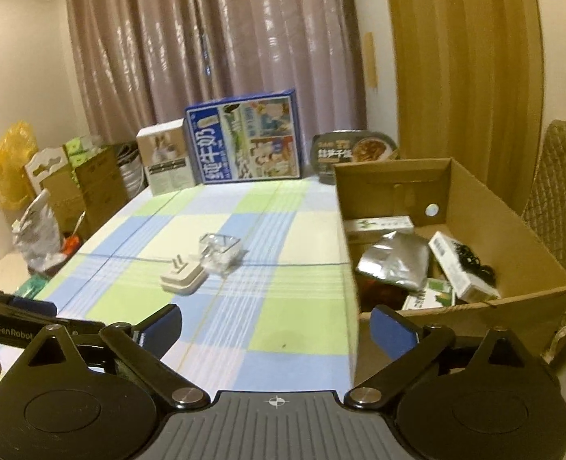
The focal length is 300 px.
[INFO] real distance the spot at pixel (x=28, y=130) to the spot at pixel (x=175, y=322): 186.9 centimeters
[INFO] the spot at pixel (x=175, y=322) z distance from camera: 11.6 centimeters
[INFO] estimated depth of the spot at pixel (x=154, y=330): 9.8 centimeters
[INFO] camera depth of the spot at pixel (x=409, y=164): 46.2 centimeters
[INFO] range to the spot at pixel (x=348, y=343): 33.5 centimeters
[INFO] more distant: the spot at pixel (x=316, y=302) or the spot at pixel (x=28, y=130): the spot at pixel (x=28, y=130)
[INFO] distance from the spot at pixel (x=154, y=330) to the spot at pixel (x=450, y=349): 9.8 centimeters
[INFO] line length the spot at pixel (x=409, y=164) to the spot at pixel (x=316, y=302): 27.0 centimeters
